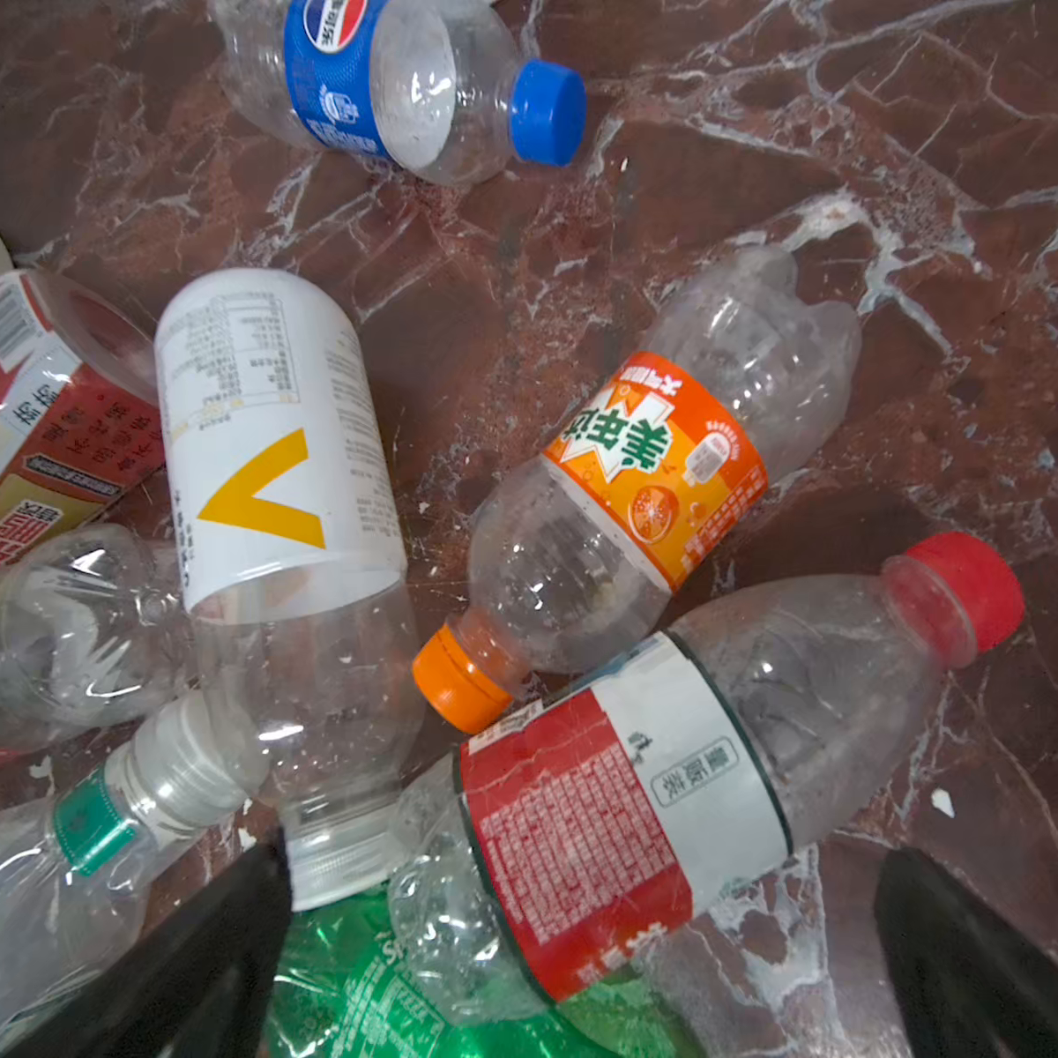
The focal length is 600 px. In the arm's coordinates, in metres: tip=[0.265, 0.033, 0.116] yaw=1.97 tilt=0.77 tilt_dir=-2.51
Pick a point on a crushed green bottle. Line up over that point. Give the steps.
Crushed green bottle: pixel (392, 999)
Spot straight below the gripper: (606, 828)
Gap right in the picture ≈ -0.061 m
Gap up in the picture ≈ -0.044 m
Picture right, in the arm's axes = (cos(yaw), sin(yaw)) = (cos(1.97), sin(1.97)) = (-0.389, 0.921)
Picture up, in the arm's axes = (-sin(yaw), cos(yaw)) = (-0.921, -0.389)
Move = gap right × picture right + gap up × picture up = -0.061 × (-0.389, 0.921) + (-0.044) × (-0.921, -0.389) = (0.064, -0.039) m
Target = tip + move = (0.265, 0.033) + (0.064, -0.039) = (0.329, -0.006) m
Length of the move = √(0.064² + (-0.039)²) = 0.075 m
Lined up before moving (within 0.02 m)? 0.075 ≥ 0.02, so no
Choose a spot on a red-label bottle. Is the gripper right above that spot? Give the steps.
Red-label bottle: pixel (630, 805)
Spot straight below the gripper: (606, 828)
Gap right in the picture ≈ 0.005 m
Gap up in the picture ≈ 0.004 m
Picture right, in the arm's axes = (cos(yaw), sin(yaw)) = (cos(1.97), sin(1.97)) = (-0.389, 0.921)
Picture up, in the arm's axes = (-sin(yaw), cos(yaw)) = (-0.921, -0.389)
Move = gap right × picture right + gap up × picture up = 0.005 × (-0.389, 0.921) + 0.004 × (-0.921, -0.389) = (-0.006, 0.003) m
Target = tip + move = (0.265, 0.033) + (-0.006, 0.003) = (0.259, 0.036) m
Length of the move = √((-0.006)² + 0.003²) = 0.007 m
Lined up (within 0.02 m)? 0.007 < 0.02, so yes
